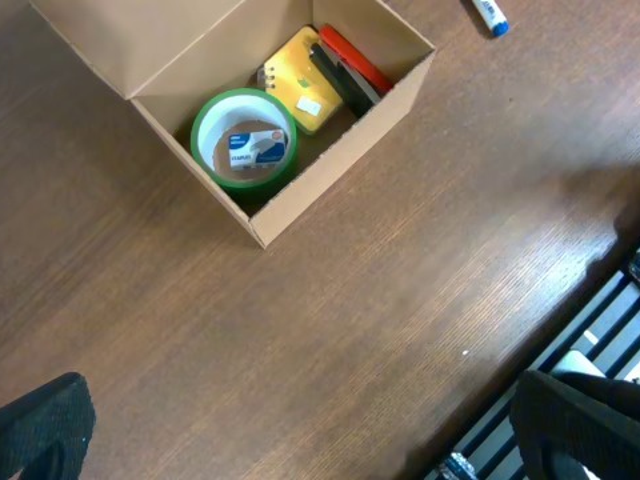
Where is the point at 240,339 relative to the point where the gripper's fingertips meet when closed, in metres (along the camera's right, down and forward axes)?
(-0.067, 0.054, 0.287)

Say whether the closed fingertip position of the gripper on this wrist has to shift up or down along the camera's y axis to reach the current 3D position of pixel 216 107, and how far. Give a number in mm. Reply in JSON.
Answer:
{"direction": "up", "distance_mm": 148}

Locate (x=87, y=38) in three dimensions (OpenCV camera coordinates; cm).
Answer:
(-18.0, -15.6, 32.7)

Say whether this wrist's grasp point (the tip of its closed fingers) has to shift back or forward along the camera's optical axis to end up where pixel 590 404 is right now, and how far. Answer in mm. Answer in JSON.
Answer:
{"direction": "back", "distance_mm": 19}

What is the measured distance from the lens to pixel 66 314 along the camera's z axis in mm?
385

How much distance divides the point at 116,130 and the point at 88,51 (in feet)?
0.339

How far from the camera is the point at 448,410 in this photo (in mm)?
373

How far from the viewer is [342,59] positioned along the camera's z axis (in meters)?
0.394

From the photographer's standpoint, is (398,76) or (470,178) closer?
(398,76)

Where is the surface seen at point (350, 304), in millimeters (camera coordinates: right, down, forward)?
(27, 58, 388)

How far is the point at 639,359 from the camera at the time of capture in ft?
1.194

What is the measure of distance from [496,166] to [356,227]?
0.146m

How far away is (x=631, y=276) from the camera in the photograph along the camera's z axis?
0.375 metres

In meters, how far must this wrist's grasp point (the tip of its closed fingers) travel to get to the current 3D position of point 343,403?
0.299

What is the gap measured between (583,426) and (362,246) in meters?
0.326

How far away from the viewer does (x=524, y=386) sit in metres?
0.092

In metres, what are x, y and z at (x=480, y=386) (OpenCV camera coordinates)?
(0.139, 0.126, 0.377)

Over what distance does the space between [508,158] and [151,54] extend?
325 mm

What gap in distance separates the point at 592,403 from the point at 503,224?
35.0 centimetres

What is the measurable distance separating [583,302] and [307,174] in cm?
27.6

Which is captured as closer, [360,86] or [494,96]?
[360,86]

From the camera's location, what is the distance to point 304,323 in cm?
38.5

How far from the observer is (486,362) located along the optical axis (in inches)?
14.98

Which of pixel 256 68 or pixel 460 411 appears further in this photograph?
pixel 256 68

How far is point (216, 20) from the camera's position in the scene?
32.8 cm
